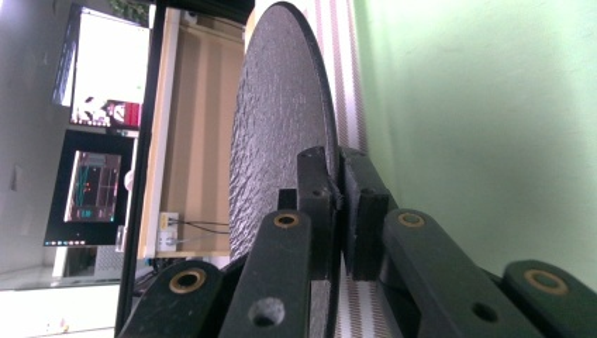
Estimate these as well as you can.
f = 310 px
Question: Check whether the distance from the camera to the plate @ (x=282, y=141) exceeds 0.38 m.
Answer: No.

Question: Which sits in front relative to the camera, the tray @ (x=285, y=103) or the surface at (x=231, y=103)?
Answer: The tray @ (x=285, y=103) is closer.

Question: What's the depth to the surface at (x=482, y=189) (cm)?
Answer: Depth: 13.7 cm.

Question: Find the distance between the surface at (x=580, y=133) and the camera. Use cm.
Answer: About 10.9 cm.

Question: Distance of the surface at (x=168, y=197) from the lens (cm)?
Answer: The camera is 131.8 cm from the surface at (x=168, y=197).

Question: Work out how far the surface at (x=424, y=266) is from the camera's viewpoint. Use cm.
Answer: About 5.9 cm from the camera.

